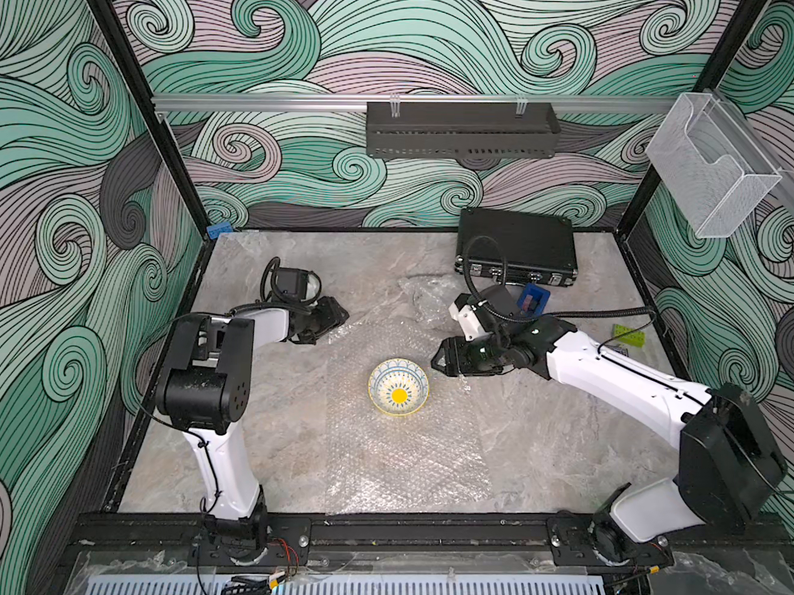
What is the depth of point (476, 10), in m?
0.846
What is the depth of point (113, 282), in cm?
88.7
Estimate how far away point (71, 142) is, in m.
0.767
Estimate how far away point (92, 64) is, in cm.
82.0
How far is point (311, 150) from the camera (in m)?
1.095
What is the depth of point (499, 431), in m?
0.876
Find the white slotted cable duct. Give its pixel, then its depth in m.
(97, 589), 0.708 m
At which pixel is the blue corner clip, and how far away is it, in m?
(214, 231), 1.244 m
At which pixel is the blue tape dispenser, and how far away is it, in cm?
(533, 298), 100.7 cm
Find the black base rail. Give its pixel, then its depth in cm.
(100, 537), 75.2 cm
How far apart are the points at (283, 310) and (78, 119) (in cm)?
50.8
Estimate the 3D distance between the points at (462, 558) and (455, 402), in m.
0.273
